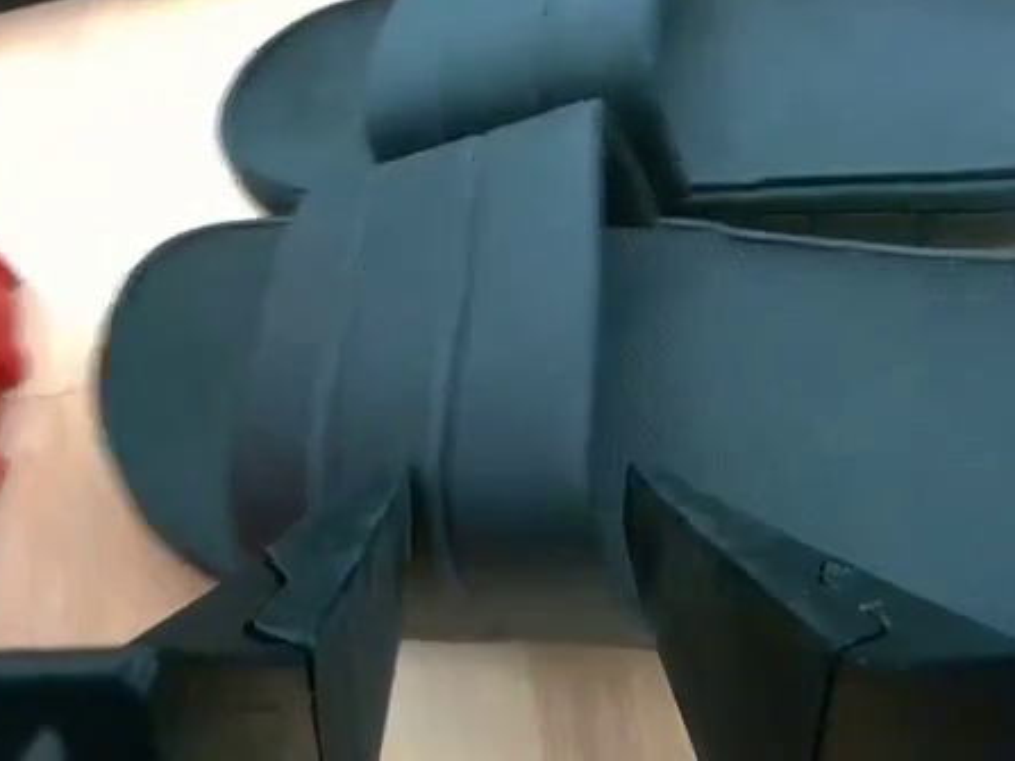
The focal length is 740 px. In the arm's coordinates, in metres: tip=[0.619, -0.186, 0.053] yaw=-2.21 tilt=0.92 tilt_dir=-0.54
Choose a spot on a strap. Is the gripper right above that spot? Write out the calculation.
Strap: at (521, 32)
Spot straight below the gripper: (512, 488)
Error right in the image: about 0.007 m
Error up in the image: about 0.099 m
Image right, in the arm's axes = (cos(yaw), sin(yaw)) = (cos(-2.21), sin(-2.21)) = (-0.597, -0.803)
Image up, in the arm's axes = (-sin(yaw), cos(yaw)) = (0.803, -0.597)
Move = error right * image right + error up * image up = 0.007 * (-0.597, -0.803) + 0.099 * (0.803, -0.597) = (0.075, -0.065) m
Target = tip + move = (0.619, -0.186) + (0.075, -0.065) = (0.694, -0.251) m
Distance to move = sqrt(0.075^2 + (-0.065)^2) = 0.099 m
Lined up (within 0.02 m)? 0.099 >= 0.02, so no
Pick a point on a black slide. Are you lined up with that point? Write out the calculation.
Black slide: at (895, 394)
Spot straight below the gripper: (512, 488)
Error right in the image: about 0.073 m
Error up in the image: about 0.026 m
Image right, in the arm's axes = (cos(yaw), sin(yaw)) = (cos(-2.21), sin(-2.21)) = (-0.597, -0.803)
Image up, in the arm's axes = (-sin(yaw), cos(yaw)) = (0.803, -0.597)
Move = error right * image right + error up * image up = 0.073 * (-0.597, -0.803) + 0.026 * (0.803, -0.597) = (-0.023, -0.074) m
Target = tip + move = (0.619, -0.186) + (-0.023, -0.074) = (0.596, -0.260) m
Distance to move = sqrt((-0.023)^2 + (-0.074)^2) = 0.077 m
Lined up (within 0.02 m)? 0.077 >= 0.02, so no
